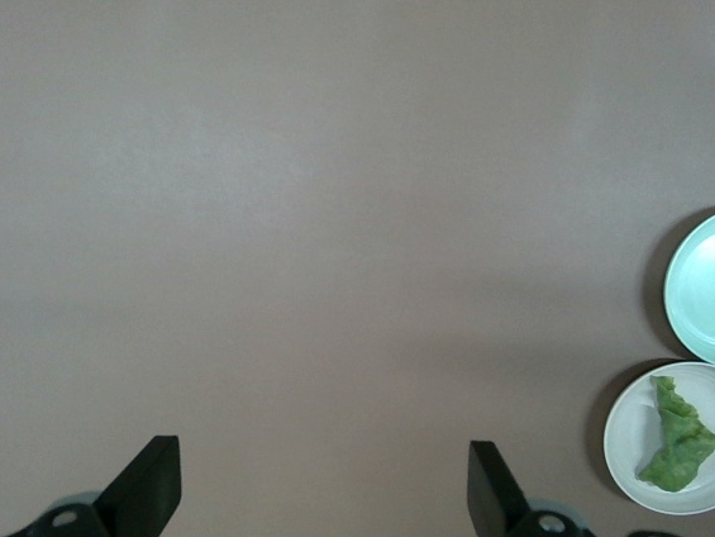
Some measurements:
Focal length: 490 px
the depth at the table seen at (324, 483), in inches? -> 25.0 in.
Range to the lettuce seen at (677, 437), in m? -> 0.593 m.
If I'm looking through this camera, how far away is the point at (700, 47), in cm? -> 57.3 cm.
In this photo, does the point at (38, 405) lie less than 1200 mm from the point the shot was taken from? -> Yes.
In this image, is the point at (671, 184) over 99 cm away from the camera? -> No.
